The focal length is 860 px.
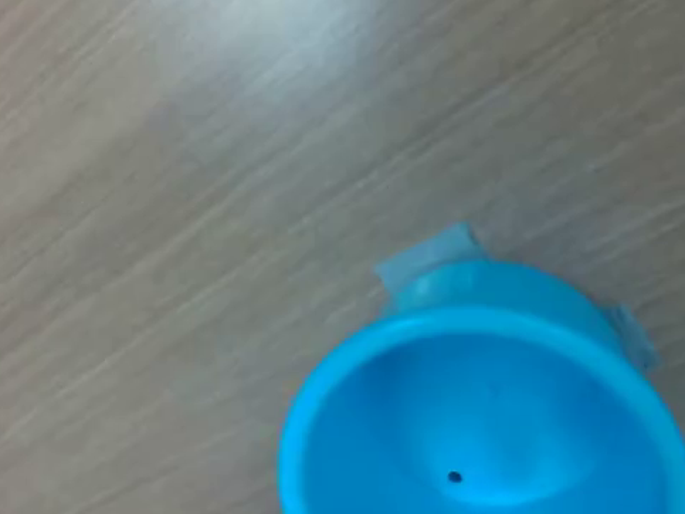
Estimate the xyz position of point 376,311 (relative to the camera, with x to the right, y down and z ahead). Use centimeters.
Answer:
(1.1, 1.8, 28.3)

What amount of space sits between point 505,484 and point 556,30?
0.14 metres

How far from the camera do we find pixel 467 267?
0.26 m

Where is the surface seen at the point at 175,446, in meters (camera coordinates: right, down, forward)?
(-0.061, 0.069, 0.314)

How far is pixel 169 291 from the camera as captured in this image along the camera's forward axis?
298 mm

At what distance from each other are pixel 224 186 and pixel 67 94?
0.06m

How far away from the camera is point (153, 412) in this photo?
0.31 metres

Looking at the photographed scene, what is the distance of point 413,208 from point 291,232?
0.134 ft

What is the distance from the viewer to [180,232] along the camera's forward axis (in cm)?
29.1

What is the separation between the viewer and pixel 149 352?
1.003 feet

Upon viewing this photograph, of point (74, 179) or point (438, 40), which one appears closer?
point (438, 40)

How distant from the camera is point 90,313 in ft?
1.01

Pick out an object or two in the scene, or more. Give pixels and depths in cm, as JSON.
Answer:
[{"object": "light blue cup", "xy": [342, 439], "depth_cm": 25.5}]

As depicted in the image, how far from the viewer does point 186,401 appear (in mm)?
308

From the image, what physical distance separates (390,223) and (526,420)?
7.7cm

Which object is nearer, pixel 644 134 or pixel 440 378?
pixel 644 134

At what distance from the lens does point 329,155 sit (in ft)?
0.90

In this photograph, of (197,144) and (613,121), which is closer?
(613,121)
